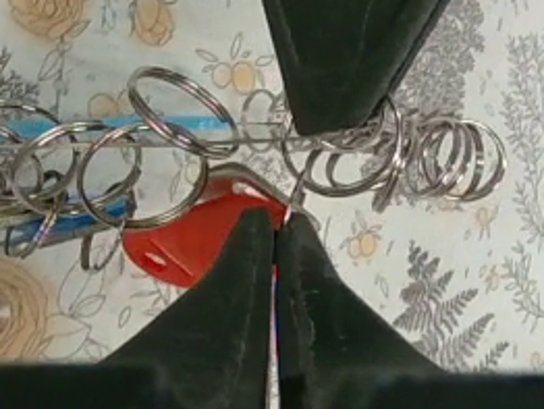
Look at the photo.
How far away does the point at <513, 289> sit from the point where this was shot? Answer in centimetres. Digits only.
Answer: 41.8
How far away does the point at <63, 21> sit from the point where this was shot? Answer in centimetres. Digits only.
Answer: 26.7
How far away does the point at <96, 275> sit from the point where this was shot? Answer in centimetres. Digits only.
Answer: 27.8
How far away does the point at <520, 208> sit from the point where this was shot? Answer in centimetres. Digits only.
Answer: 42.1
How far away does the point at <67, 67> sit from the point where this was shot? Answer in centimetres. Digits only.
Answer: 26.8
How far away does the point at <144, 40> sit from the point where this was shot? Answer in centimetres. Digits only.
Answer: 28.5
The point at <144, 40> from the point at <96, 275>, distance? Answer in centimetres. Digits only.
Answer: 8.3
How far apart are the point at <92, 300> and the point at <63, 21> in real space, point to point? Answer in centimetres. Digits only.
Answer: 9.3
